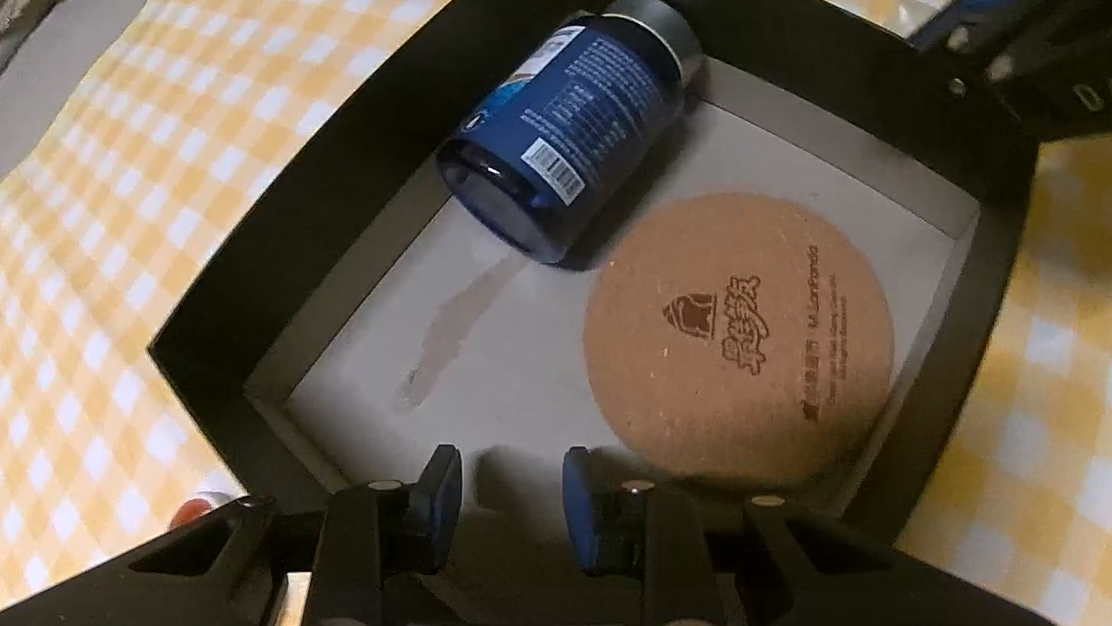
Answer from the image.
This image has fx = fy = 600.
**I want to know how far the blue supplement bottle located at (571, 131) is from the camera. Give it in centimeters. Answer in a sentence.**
The blue supplement bottle located at (571, 131) has a depth from the camera of 16.5 cm.

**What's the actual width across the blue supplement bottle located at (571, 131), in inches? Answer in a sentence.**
The span of the blue supplement bottle located at (571, 131) from edge to edge is 1.9 in.

